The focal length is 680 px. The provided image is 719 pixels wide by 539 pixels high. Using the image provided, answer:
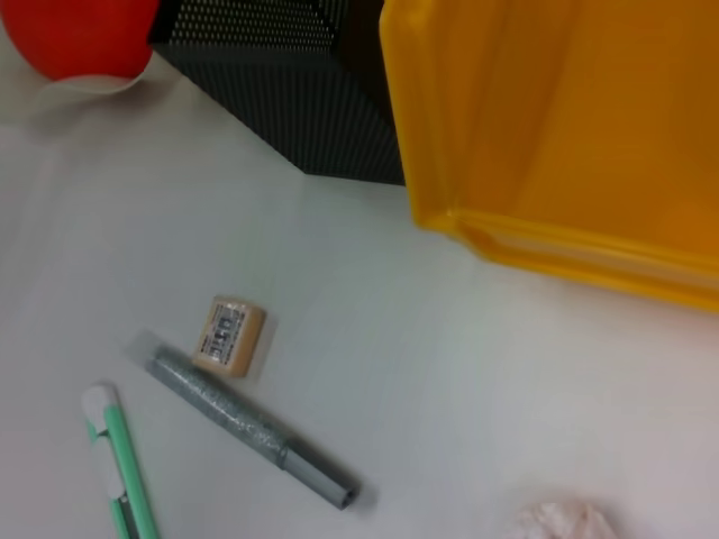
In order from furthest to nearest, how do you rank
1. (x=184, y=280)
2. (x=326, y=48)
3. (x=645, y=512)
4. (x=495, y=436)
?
(x=184, y=280), (x=495, y=436), (x=645, y=512), (x=326, y=48)

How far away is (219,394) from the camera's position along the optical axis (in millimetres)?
291

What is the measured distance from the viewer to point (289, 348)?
0.971 ft

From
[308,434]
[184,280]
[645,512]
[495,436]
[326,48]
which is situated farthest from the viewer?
[184,280]

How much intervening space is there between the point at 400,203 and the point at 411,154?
9.6cm

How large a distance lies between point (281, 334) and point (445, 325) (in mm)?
74

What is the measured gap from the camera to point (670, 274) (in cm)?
20.2

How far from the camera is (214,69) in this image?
22.1 cm

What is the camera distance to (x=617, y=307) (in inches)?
9.83

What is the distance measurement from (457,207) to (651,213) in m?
0.083

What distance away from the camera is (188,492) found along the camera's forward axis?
29.6 centimetres

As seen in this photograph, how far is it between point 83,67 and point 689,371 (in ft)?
0.990

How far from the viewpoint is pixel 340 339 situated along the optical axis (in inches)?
11.33

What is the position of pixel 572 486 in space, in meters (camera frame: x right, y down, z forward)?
(0.072, 0.075, 0.240)

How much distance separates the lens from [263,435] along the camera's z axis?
0.913 ft

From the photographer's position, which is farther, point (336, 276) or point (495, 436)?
point (336, 276)

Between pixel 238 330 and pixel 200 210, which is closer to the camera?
pixel 238 330

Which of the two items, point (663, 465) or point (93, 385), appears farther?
point (93, 385)

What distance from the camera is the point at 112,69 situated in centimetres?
34.1

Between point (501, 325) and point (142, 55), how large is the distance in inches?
8.79

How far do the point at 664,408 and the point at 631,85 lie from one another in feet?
0.403

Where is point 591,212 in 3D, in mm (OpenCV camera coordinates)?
(85, -22, 260)

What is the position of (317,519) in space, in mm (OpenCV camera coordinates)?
(-20, 98, 271)
